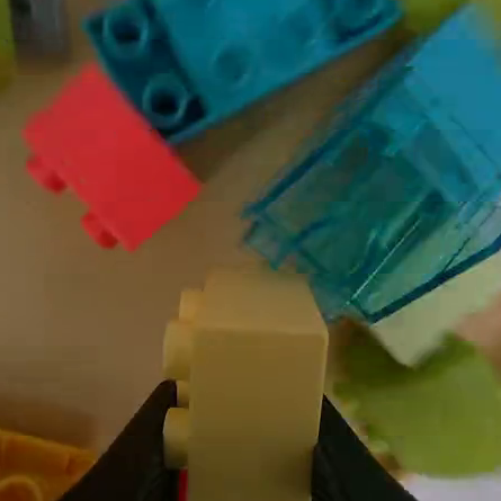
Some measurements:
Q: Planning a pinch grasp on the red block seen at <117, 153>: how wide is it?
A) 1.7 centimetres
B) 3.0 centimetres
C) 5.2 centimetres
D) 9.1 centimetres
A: A)
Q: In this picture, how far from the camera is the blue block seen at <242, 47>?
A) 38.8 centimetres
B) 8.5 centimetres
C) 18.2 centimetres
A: B)
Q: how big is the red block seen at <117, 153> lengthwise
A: 2.8 centimetres
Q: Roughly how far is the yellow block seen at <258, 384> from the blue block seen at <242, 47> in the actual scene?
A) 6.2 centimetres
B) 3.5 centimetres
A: A)
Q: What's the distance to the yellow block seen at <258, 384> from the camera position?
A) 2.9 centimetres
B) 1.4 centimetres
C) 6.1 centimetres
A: C)
